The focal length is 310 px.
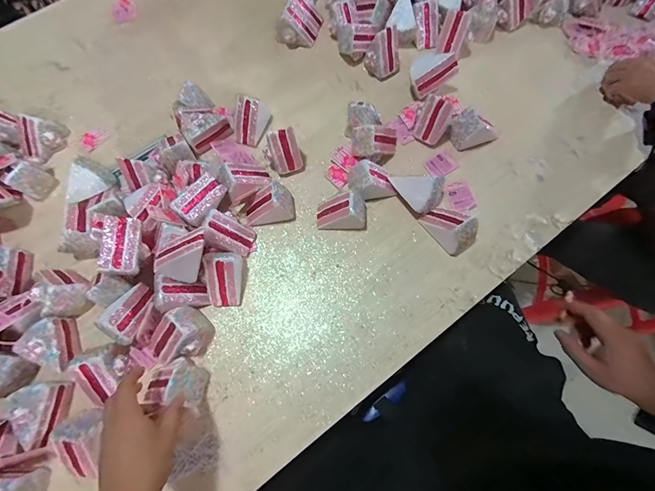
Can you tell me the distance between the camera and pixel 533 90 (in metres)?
0.689

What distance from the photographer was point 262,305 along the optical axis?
0.540 m

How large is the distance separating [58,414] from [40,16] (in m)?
0.895

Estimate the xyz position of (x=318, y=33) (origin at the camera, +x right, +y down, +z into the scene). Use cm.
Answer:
(-2.1, -50.0, 73.1)

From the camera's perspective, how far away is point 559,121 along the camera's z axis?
0.656 metres

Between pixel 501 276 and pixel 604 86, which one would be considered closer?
pixel 501 276

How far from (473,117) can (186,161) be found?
0.535 m

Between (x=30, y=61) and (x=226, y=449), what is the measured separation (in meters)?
0.923

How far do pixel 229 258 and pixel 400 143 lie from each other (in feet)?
1.341

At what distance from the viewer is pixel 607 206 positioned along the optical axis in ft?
3.609

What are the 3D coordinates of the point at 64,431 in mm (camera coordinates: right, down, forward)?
(-361, 256, 424)

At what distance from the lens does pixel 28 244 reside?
1.918 ft

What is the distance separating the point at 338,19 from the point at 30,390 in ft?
2.901

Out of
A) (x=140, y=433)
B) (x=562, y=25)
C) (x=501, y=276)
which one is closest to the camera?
(x=140, y=433)

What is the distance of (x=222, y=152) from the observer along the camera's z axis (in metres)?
0.603

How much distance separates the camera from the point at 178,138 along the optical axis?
60.1 cm

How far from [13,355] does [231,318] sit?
0.329 meters

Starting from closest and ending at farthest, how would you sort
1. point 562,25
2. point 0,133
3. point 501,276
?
point 501,276 < point 0,133 < point 562,25

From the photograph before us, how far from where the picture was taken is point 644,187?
0.806 m

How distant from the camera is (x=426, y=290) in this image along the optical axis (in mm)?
537

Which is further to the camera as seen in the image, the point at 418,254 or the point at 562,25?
the point at 562,25

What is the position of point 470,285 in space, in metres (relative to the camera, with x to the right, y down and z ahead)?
(0.246, 0.069, 0.533)

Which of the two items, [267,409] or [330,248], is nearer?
[267,409]
